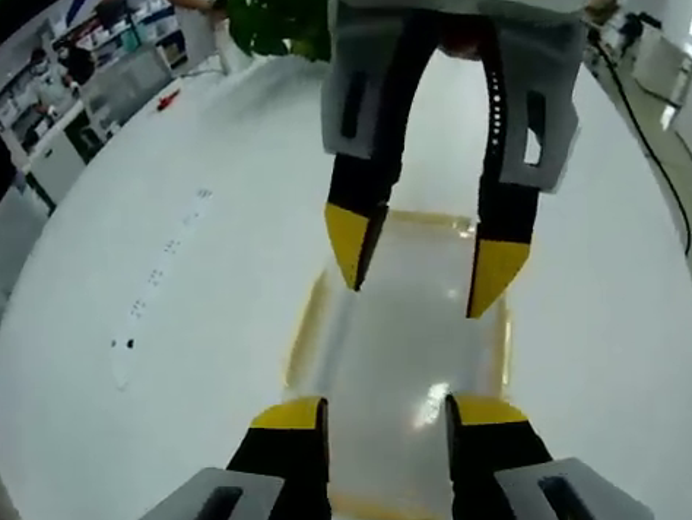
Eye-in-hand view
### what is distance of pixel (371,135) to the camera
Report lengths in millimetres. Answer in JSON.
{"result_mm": 111}

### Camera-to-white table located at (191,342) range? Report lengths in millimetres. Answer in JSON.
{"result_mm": 252}

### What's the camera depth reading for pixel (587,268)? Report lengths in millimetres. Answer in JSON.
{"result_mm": 216}

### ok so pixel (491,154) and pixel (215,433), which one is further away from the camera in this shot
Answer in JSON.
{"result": "pixel (215,433)"}

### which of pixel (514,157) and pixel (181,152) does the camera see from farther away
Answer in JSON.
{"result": "pixel (181,152)"}

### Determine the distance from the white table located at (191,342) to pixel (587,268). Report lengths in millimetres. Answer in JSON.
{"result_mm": 365}

